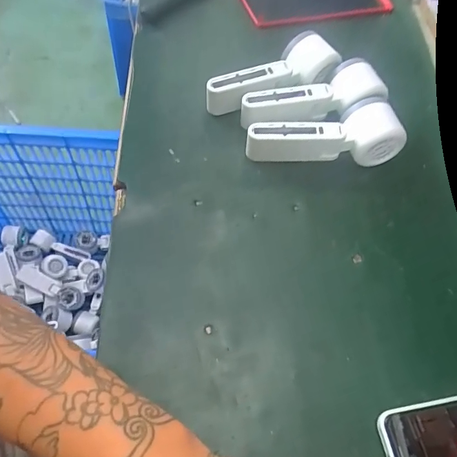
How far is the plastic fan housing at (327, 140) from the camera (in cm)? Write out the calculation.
Opposite edges: (246, 156), (404, 128)
True size ~ 17.4 cm
Size in pixels = sqrt((404 - 246)**2 + (156 - 128)**2) = 160 px
Focal length ~ 420 px
Depth = focal length * true size / size in pixels = 420 * 17.4 / 160 = 45.7 cm
